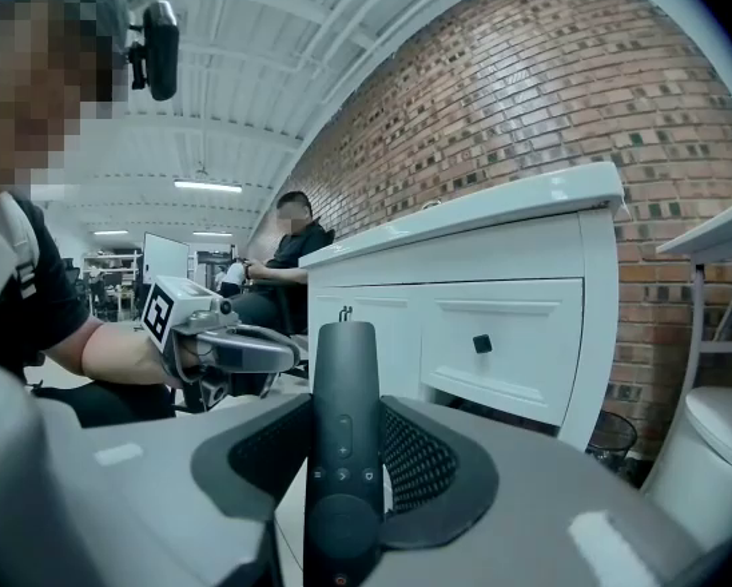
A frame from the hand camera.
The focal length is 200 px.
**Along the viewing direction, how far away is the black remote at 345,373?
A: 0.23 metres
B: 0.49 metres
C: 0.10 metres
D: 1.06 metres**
C: 0.10 metres

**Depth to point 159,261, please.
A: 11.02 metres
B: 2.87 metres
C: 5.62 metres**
B: 2.87 metres

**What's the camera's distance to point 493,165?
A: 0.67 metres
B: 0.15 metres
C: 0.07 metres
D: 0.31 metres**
A: 0.67 metres

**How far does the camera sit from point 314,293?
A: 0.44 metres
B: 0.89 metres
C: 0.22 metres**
B: 0.89 metres

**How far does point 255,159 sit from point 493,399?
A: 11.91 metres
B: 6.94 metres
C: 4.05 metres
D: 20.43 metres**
C: 4.05 metres

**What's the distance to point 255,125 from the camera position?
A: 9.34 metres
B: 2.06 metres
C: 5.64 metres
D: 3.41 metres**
B: 2.06 metres

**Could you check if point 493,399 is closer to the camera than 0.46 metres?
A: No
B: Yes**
B: Yes

